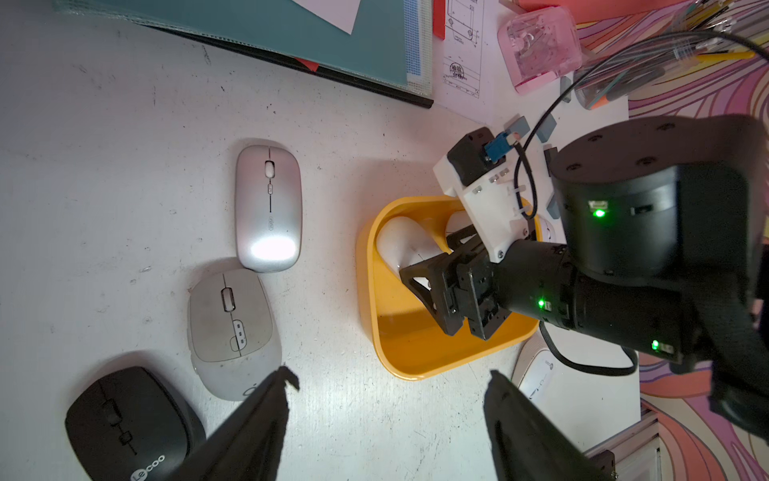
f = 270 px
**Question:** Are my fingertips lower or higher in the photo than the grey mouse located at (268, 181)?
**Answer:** Lower.

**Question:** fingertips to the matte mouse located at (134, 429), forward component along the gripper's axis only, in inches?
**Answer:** 2 inches.

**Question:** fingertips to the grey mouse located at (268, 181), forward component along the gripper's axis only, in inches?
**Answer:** 7 inches.

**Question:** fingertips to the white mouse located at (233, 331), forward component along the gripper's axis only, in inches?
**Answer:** 4 inches.

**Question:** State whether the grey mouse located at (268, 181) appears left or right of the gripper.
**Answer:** Left.

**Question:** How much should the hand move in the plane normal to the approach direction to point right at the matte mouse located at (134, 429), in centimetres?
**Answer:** 18 centimetres left, 11 centimetres down.

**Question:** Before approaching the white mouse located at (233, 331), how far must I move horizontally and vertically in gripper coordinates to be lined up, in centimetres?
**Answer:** 12 centimetres left, 7 centimetres down.

